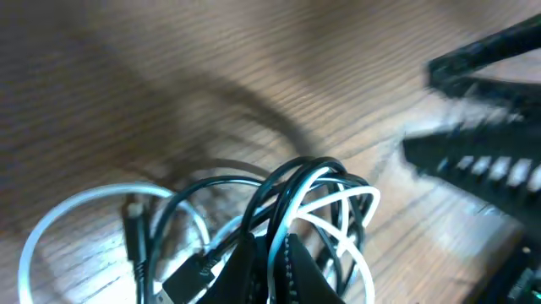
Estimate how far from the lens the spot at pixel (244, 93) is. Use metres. 0.158 metres
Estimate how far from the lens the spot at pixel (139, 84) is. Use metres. 0.133 metres
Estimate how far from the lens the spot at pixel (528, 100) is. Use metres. 0.118 metres
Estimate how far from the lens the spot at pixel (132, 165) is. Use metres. 0.133 metres
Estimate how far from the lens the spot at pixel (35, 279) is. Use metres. 0.117 metres
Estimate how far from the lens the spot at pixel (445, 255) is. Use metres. 0.257 metres
